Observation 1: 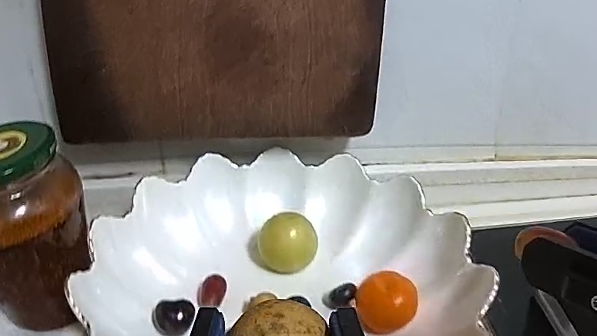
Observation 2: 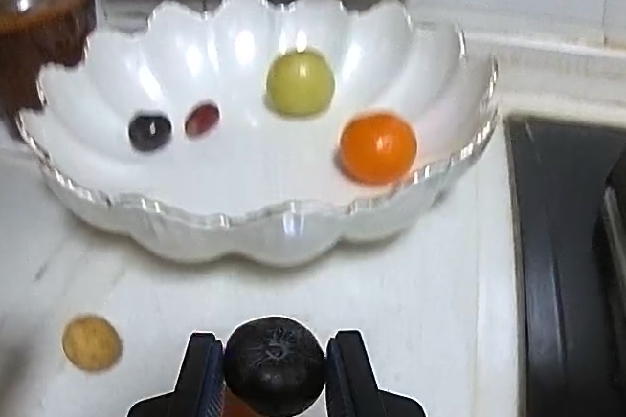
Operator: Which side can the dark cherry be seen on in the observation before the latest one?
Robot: left
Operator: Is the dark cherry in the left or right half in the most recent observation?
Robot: left
